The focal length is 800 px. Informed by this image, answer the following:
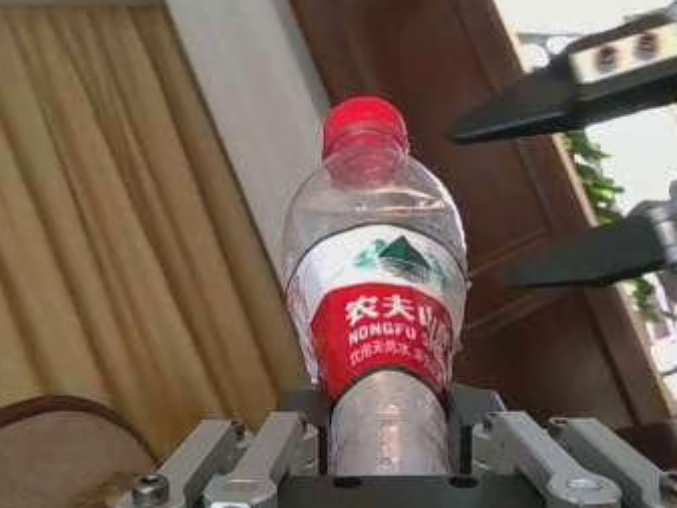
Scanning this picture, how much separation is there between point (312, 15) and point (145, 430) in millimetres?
1406

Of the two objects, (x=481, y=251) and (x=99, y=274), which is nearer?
(x=481, y=251)

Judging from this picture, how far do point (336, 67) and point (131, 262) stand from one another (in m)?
1.02

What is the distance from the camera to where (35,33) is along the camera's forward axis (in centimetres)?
276.0

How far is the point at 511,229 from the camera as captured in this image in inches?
97.88

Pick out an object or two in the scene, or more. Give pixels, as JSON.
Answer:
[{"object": "bottle", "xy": [376, 304]}]

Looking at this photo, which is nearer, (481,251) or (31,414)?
(31,414)

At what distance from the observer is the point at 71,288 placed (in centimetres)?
255.6

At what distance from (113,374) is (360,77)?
122.4cm

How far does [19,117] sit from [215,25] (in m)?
0.73

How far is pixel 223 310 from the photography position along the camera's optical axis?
116.30 inches

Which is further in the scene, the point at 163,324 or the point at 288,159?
the point at 163,324

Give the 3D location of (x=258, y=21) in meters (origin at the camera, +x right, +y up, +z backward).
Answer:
(-0.246, 0.714, -2.400)

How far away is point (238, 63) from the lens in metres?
2.50

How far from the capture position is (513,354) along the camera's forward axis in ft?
7.69

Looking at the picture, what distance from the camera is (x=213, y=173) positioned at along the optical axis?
3.09m

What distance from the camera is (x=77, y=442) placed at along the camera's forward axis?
1.78 meters

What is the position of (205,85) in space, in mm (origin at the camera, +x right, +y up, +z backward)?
(-439, 560, -2612)
